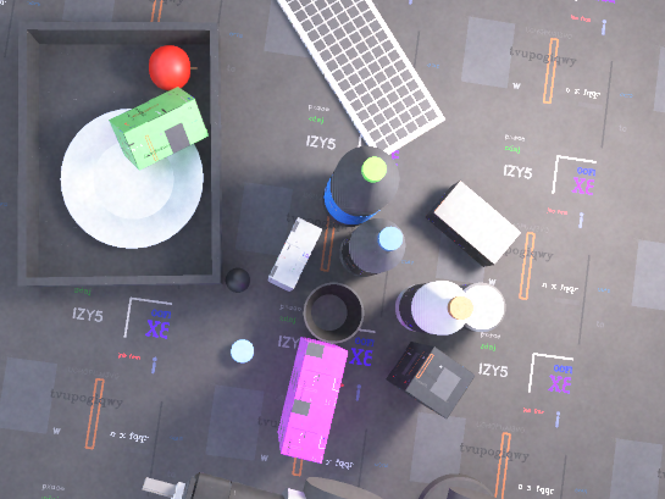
From the point at (659, 305), how far is the box at (294, 254)?
[A] 0.33 m
[B] 0.17 m
[C] 0.64 m
C
Now find how far the keyboard at (355, 53) is from the bottle at (433, 308).
[A] 0.47 m
[B] 0.29 m
A
Would the box at (294, 254) be more than 0.57 m from the camera in this shot?
[A] No
[B] Yes
B
